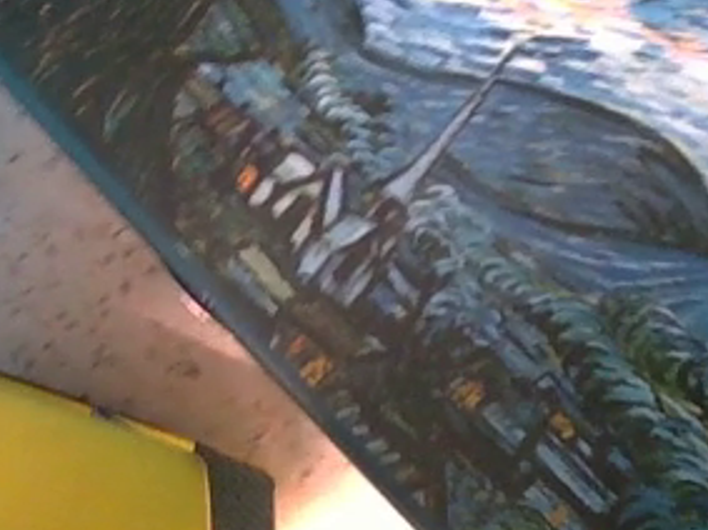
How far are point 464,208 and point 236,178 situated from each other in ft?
0.09

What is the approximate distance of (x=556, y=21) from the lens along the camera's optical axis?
10.5cm

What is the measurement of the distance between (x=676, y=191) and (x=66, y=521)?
78 millimetres

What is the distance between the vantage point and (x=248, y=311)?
0.368 ft

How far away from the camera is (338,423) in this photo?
4.27 inches

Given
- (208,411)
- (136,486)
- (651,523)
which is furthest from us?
(208,411)

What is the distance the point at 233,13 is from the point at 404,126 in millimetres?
26

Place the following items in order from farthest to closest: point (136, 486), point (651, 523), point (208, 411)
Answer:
1. point (208, 411)
2. point (136, 486)
3. point (651, 523)

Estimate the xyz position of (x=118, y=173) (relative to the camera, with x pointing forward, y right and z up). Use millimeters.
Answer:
(119, -29, 11)

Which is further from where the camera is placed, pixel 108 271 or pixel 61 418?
pixel 108 271

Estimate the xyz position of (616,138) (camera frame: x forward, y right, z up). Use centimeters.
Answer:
(10.1, 2.7, 1.3)

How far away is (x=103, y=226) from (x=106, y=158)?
0.297 ft

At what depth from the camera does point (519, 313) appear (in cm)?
10.3

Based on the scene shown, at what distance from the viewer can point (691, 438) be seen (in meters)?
0.10

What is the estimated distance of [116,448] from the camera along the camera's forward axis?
0.12 m

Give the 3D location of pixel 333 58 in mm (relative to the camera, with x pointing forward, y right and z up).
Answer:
(112, -2, 24)

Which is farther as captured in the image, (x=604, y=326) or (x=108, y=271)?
(x=108, y=271)

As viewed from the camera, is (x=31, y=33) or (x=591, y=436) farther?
(x=31, y=33)

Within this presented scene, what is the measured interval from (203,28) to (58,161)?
0.11m

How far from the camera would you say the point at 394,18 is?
0.11m

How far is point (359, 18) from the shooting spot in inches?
4.39

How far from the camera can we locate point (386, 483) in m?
0.11

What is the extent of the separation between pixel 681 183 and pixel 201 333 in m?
0.12
